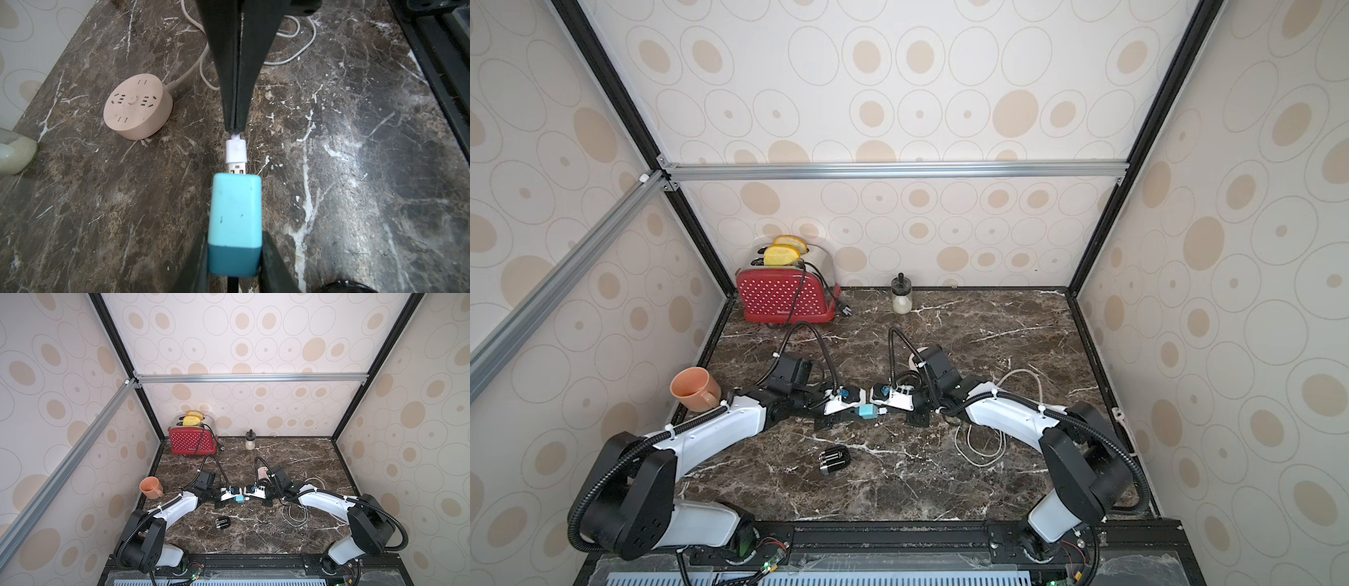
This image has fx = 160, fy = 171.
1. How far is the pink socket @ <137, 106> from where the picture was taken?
24.4 cm
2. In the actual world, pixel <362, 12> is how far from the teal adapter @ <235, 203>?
36.2 cm
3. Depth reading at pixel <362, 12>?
26.6 cm
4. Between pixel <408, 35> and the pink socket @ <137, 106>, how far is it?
39.8 cm
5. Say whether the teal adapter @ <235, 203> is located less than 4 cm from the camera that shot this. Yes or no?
no
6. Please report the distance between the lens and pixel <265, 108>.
23.3 cm
